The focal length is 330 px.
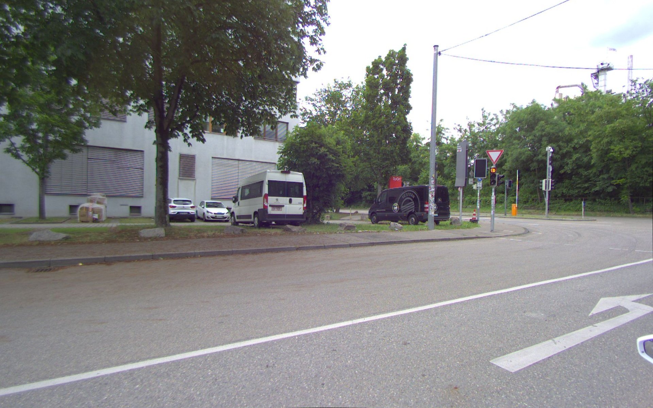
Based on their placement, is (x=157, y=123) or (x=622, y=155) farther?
(x=622, y=155)

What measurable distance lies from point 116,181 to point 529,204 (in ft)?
142

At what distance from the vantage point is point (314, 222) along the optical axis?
58.3ft

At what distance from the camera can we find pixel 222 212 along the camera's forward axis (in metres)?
24.2

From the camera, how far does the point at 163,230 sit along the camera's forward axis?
11458 millimetres

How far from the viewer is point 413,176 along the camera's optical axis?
6416 cm

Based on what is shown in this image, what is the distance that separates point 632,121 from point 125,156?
45.7 m

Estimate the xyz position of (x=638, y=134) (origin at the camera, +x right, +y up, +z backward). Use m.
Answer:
(30.70, 6.91, -33.22)

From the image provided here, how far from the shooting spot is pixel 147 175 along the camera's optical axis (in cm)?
2577

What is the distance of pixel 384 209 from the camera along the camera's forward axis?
21.6 m

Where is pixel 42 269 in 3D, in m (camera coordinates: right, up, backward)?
(-5.96, -1.25, -6.96)

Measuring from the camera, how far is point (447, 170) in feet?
173

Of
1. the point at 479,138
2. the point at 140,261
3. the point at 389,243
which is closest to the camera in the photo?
the point at 140,261

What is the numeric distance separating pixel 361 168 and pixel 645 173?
25.8 meters

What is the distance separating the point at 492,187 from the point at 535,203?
767 cm

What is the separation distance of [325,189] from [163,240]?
31.0ft

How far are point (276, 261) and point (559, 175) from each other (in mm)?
46809

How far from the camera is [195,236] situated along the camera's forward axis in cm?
1106

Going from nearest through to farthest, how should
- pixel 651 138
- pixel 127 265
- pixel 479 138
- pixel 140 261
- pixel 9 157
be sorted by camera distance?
1. pixel 127 265
2. pixel 140 261
3. pixel 9 157
4. pixel 651 138
5. pixel 479 138

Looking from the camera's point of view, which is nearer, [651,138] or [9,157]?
[9,157]

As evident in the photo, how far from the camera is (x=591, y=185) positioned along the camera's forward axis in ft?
112

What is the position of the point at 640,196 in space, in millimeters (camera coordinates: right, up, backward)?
(30810, 916, -33147)

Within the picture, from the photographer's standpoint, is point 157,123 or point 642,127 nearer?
point 157,123
